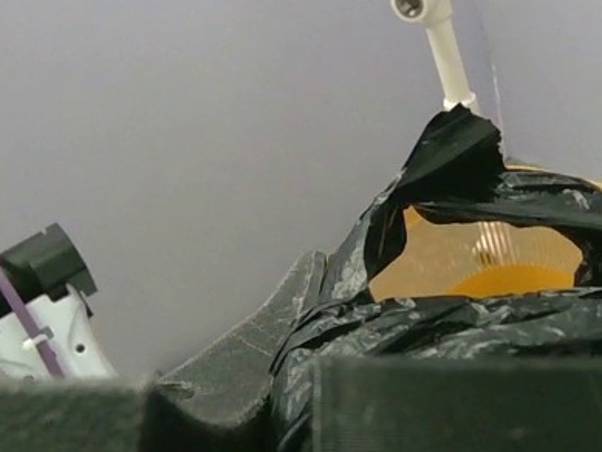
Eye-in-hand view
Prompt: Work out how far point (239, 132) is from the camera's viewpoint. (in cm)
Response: Point (239, 132) sits about 94.3 centimetres away.

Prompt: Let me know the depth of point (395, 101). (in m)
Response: Its depth is about 1.054 metres.

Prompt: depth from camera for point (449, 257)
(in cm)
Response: It's roughly 61.1 centimetres from the lens.

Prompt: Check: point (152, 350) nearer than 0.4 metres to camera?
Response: No

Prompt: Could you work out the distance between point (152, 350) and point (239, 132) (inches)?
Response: approx 13.1 inches

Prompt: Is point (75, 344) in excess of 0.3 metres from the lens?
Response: Yes

